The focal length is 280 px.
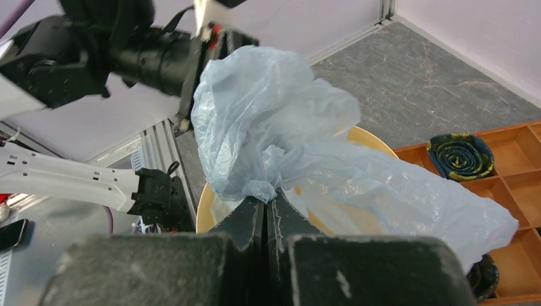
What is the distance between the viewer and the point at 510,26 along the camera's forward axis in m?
0.54

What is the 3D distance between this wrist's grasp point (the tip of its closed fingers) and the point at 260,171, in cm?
3.7

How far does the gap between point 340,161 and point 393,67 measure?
641mm

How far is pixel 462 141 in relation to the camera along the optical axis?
1.567 feet

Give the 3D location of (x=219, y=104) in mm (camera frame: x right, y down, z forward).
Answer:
(-19, -20, 109)

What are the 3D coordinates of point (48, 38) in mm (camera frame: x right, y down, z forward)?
(-202, -106, 250)

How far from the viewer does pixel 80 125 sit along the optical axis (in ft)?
2.30

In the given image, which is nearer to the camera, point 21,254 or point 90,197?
point 90,197

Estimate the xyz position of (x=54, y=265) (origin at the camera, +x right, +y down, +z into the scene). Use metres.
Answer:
(-0.489, 0.254, 0.622)

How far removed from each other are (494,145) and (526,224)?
163 millimetres

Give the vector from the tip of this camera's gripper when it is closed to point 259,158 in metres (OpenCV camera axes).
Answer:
(-0.002, -0.015, -0.035)

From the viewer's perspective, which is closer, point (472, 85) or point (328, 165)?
point (328, 165)

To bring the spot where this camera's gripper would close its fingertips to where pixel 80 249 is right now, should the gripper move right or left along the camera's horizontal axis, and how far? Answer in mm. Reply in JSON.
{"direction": "left", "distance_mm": 21}

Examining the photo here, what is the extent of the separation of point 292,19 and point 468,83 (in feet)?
1.46

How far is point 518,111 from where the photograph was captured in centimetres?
53.7

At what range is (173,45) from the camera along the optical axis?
0.25 metres

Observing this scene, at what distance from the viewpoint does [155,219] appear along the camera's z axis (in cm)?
51.7

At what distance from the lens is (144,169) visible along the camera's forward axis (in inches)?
19.80

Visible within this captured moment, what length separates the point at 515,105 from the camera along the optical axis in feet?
1.79

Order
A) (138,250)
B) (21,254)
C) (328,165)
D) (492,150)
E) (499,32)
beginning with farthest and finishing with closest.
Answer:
(21,254) → (499,32) → (492,150) → (328,165) → (138,250)

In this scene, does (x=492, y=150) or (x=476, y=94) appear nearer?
(x=492, y=150)

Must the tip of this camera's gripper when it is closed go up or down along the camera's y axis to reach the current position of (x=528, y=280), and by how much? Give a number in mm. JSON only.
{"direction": "down", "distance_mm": 165}

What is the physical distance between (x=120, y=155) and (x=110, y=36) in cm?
58.7

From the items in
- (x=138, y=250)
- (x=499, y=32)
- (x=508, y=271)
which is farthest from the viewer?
(x=499, y=32)

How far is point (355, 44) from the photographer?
0.76 metres

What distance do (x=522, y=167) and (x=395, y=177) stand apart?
492 mm

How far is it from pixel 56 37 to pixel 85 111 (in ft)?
1.65
